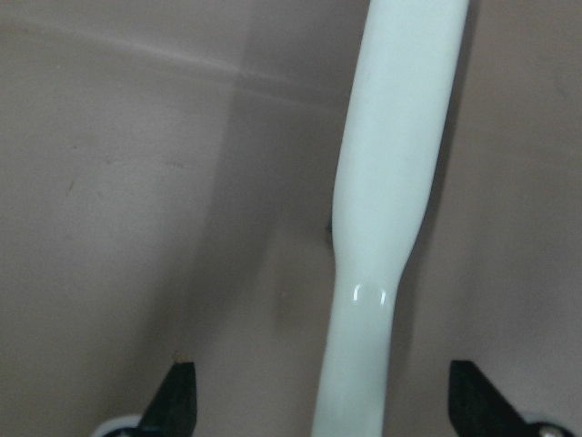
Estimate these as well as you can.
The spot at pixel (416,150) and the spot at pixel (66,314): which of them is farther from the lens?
the spot at pixel (66,314)
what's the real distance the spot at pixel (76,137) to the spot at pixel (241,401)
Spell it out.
six inches
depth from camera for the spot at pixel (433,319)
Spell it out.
nine inches
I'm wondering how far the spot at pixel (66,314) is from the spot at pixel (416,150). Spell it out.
eight inches
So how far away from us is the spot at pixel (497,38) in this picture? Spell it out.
nine inches
